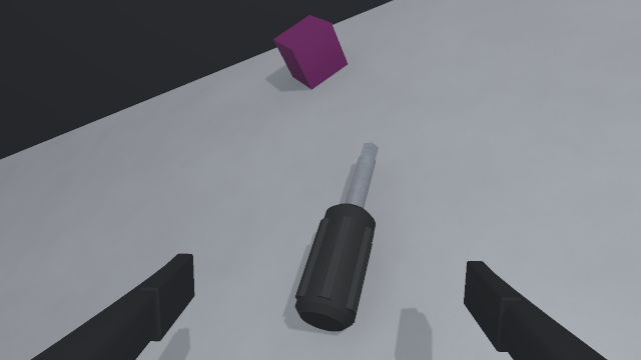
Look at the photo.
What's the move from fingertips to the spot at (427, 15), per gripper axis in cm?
Right by 7.6 centimetres, up by 12.9 centimetres, forward by 21.8 centimetres
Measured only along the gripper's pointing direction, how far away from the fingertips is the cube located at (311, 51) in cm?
18.7 centimetres
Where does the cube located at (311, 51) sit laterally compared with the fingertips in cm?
Left by 1.4 centimetres
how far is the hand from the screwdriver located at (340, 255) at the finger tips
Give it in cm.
3.8 centimetres
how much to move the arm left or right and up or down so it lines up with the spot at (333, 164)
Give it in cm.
Right by 0.2 centimetres, up by 2.1 centimetres
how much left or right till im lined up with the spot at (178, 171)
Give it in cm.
Left by 11.6 centimetres
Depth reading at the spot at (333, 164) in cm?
24.0 centimetres
